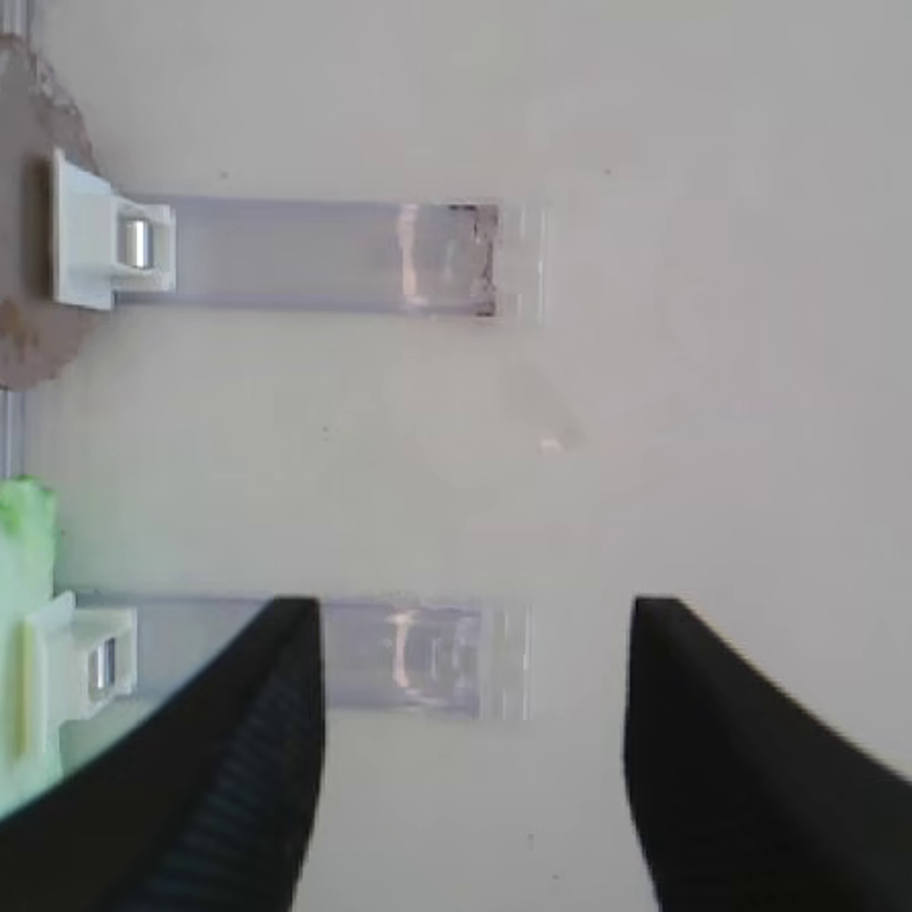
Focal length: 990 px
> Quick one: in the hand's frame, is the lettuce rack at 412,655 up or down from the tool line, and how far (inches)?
Down: 4.3 in
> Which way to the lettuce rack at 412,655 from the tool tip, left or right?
Left
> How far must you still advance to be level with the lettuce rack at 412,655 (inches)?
6.7 in
